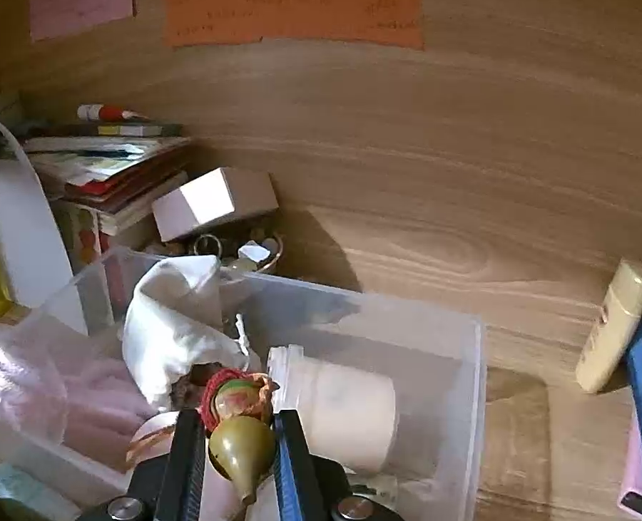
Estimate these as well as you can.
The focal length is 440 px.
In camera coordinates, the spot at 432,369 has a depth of 26.0 cm.
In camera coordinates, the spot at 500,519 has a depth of 20.1 cm.
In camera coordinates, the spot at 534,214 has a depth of 29.7 cm.
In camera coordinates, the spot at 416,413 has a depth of 26.7 cm.
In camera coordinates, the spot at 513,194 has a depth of 29.7 cm.
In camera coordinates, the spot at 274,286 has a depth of 26.5 cm.
